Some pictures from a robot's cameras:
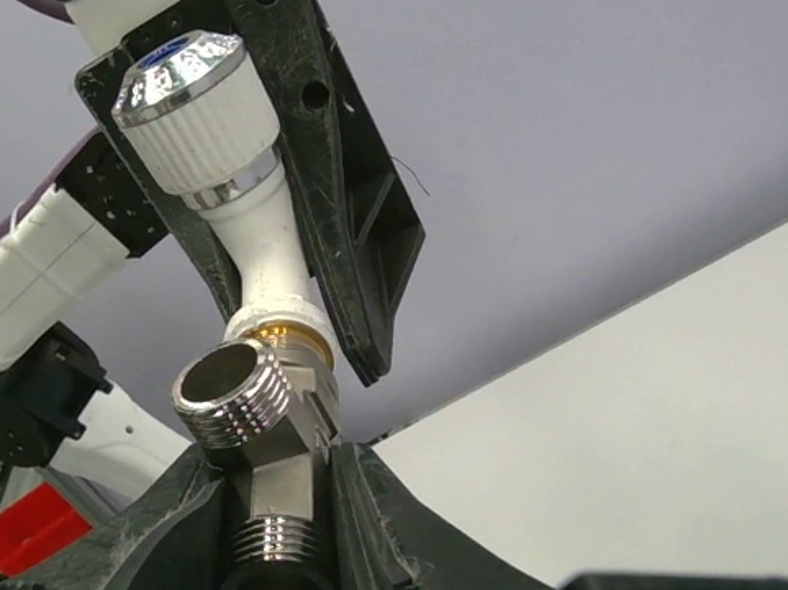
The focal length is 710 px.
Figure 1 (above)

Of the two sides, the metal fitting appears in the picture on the left.
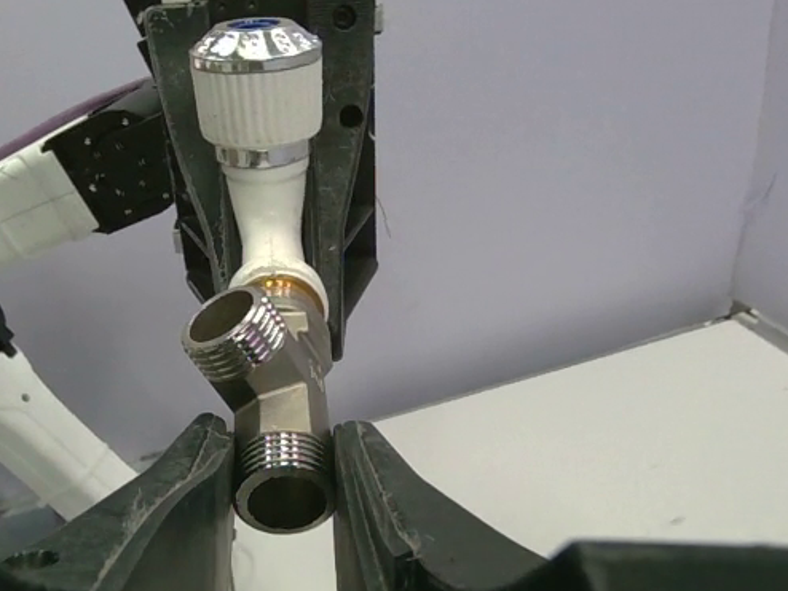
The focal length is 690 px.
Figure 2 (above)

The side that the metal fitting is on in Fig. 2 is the left.
